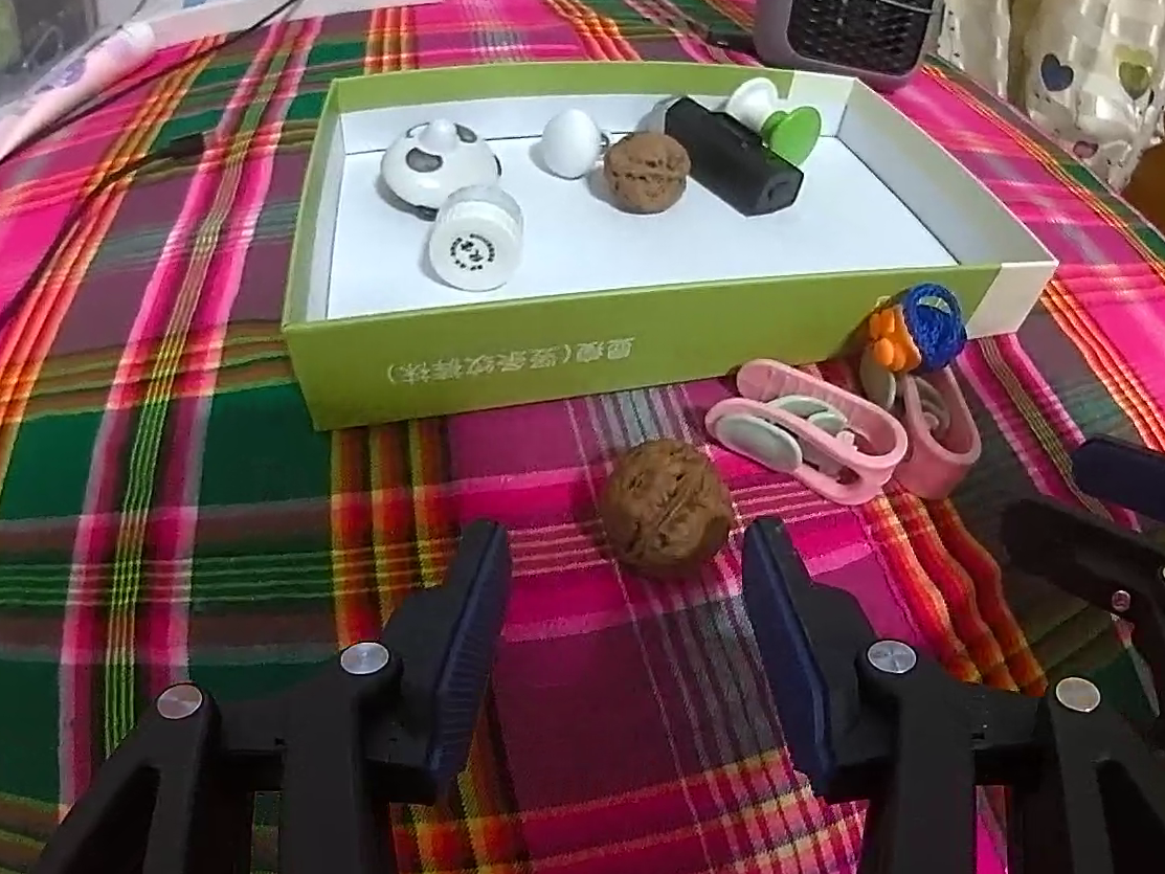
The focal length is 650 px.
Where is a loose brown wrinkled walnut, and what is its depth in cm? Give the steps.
Position in the image: (666, 508)
Edge pixels: (642, 442), (686, 573)
Span in the image = sqrt((686 - 642)**2 + (573 - 442)**2) = 138 px
True span ~ 2.9 cm
Depth = focal length * true span / span in the image = 650 * 2.9 / 138 = 13.7 cm
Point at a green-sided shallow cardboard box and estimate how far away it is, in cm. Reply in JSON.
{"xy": [520, 350], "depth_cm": 14.7}
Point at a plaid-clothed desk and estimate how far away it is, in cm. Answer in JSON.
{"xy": [101, 495], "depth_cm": 12.7}
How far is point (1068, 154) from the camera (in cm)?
39.0
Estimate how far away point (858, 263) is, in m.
0.228
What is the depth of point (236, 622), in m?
0.115
